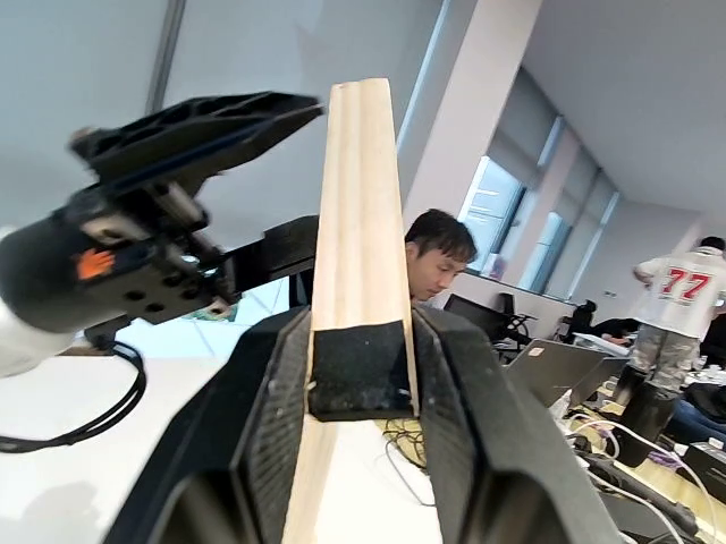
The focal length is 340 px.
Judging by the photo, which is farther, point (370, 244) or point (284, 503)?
point (370, 244)

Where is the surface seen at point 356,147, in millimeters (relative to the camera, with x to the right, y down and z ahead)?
(-3, -58, 139)

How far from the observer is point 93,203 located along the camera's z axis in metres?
0.12

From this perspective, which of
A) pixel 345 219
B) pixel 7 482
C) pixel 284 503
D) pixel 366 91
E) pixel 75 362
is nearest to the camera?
pixel 284 503

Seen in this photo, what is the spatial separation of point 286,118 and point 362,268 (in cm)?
6.0

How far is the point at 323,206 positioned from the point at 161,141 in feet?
0.18

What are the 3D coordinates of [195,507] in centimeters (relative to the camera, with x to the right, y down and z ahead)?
(-2.5, 3.2, 5.1)

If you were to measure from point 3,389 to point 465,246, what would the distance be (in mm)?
939

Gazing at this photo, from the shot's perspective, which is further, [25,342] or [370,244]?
[25,342]

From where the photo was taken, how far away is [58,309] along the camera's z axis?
14.0 cm

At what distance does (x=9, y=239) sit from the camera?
0.453ft

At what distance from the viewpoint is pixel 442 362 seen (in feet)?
0.23

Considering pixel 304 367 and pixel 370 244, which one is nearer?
pixel 304 367

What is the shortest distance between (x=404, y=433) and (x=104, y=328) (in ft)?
1.82

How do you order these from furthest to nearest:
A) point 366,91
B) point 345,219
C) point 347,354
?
1. point 366,91
2. point 345,219
3. point 347,354

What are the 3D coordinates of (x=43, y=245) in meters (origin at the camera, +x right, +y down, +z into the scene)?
(-0.123, -0.018, 0.132)

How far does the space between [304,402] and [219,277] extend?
0.307 feet

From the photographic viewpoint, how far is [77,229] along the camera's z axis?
4.95 inches

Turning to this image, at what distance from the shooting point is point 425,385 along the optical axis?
0.08m

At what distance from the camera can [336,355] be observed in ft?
0.31

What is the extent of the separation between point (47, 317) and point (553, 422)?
0.18 meters

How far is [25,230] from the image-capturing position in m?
0.14

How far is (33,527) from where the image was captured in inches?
11.25
